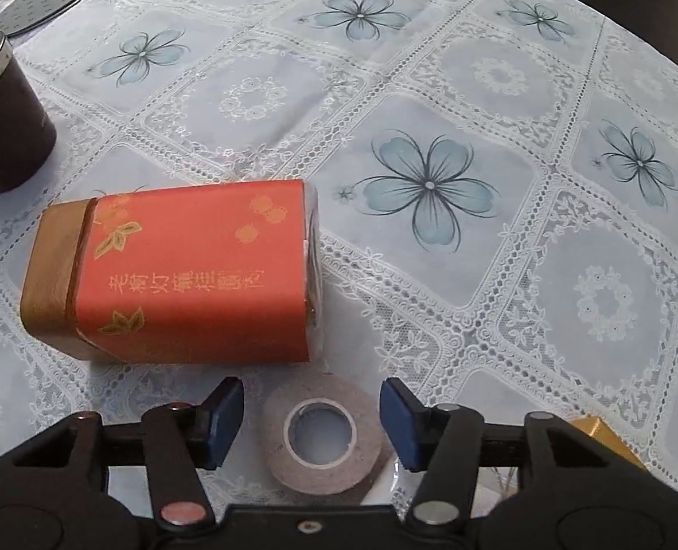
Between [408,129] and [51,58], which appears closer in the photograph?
[408,129]

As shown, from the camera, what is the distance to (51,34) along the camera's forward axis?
32.6 cm

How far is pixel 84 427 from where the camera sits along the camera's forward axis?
7.6cm

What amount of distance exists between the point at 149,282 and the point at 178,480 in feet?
0.310

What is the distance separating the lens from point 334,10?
1.049 feet

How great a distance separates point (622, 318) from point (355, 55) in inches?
10.02

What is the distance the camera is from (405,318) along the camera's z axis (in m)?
0.207

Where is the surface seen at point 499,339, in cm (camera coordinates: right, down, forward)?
(8.1, 3.2, 20.3)

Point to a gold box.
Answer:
[600, 439]

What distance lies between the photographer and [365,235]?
0.744 feet

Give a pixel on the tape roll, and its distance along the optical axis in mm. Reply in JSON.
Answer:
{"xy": [323, 444], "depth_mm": 175}

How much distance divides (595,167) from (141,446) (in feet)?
1.002

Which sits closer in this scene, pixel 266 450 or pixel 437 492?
pixel 437 492

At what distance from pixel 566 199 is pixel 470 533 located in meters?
0.243

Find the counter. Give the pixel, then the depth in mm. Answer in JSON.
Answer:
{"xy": [451, 103], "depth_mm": 273}

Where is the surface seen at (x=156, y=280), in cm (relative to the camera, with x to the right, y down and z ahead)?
(-6.5, 0.2, 14.4)

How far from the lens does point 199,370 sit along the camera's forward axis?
0.194 metres

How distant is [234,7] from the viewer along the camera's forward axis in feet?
1.062

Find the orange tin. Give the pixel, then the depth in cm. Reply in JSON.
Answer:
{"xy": [187, 272], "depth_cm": 14.5}

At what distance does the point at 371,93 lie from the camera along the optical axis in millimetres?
274
